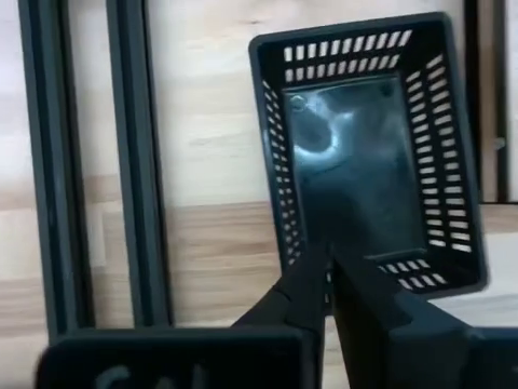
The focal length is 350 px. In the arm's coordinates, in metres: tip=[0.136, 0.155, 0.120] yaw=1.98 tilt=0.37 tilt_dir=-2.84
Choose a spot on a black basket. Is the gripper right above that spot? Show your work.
Black basket: at (360, 102)
Spot straight below the gripper: (301, 230)
Error right in the picture: about 0.042 m
Error up in the picture: about 0.089 m
Picture right, in the arm's axes = (cos(yaw), sin(yaw)) = (cos(1.98), sin(1.98)) = (-0.398, 0.917)
Picture up, in the arm's axes = (-sin(yaw), cos(yaw)) = (-0.917, -0.398)
Move = error right * picture right + error up * picture up = 0.042 * (-0.398, 0.917) + 0.089 * (-0.917, -0.398) = (-0.098, 0.003) m
Target = tip + move = (0.136, 0.155) + (-0.098, 0.003) = (0.038, 0.158) m
Length of the move = sqrt((-0.098)^2 + 0.003^2) = 0.098 m
Lined up (within 0.02 m)? 0.098 >= 0.02, so no
